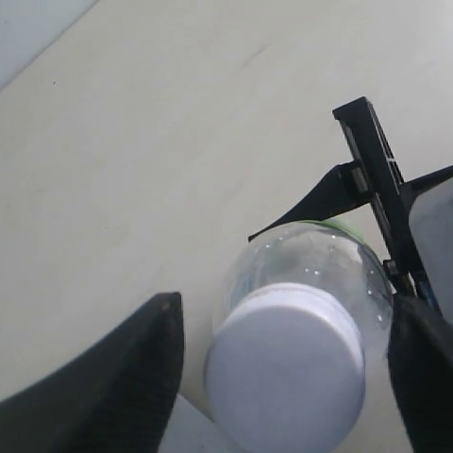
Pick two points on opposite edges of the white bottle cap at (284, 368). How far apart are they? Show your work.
Actual size ≈ 3.6 cm
Endpoints: (206, 368), (363, 368)
Size in the image = 363 - 206 = 157 px
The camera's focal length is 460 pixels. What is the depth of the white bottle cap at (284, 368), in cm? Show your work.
Depth = focal length * actual size / size in the image = 460 * 3.6 / 157 = 10.5 cm
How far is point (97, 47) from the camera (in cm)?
39.1
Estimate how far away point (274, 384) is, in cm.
10.5
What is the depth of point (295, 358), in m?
0.105
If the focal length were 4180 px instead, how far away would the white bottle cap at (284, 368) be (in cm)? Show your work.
Depth = focal length * actual size / size in the image = 4180 * 3.6 / 157 = 95.8 cm
